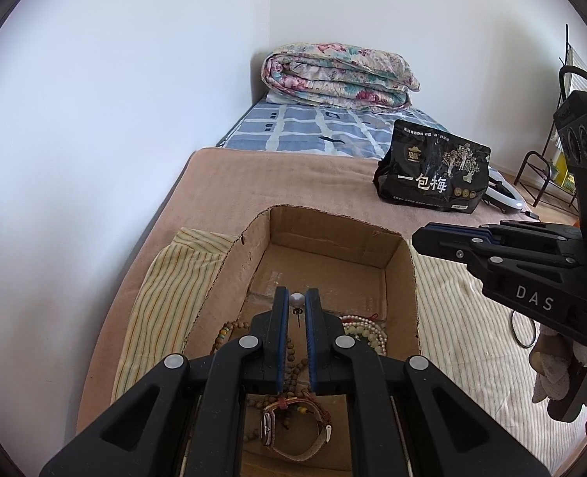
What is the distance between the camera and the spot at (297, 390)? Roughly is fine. It's about 18 centimetres away.
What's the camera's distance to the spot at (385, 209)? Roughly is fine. The spot at (385, 209) sits about 39 centimetres away.
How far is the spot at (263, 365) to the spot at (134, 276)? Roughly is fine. They're about 27 centimetres apart.
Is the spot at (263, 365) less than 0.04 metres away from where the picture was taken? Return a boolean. False
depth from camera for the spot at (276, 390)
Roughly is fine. Its depth is about 7 centimetres.
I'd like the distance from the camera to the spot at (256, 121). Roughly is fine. Looks like 77 centimetres.
